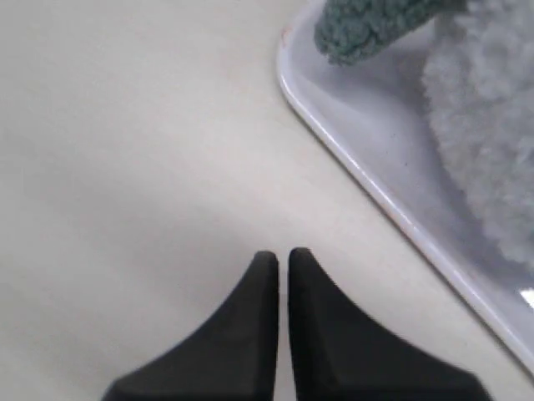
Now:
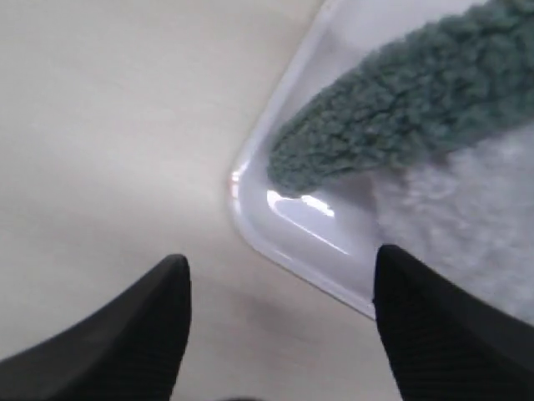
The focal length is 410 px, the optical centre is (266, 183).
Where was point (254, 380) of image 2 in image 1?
hidden
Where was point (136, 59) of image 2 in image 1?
out of view
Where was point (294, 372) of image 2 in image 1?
hidden
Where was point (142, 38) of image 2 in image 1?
out of view
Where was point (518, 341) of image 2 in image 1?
on the gripper
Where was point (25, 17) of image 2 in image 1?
out of view
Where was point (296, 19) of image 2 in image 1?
out of view
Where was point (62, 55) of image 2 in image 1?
out of view
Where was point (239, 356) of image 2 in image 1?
hidden
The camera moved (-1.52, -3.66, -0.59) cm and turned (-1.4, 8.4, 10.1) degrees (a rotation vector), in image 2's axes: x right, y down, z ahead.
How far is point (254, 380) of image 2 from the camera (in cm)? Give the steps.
Match in image 1: hidden, so can't triangulate
Estimated depth ≈ 19.3 cm
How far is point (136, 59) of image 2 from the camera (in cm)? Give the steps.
Match in image 1: out of view, so can't triangulate
Estimated depth ≈ 21.0 cm
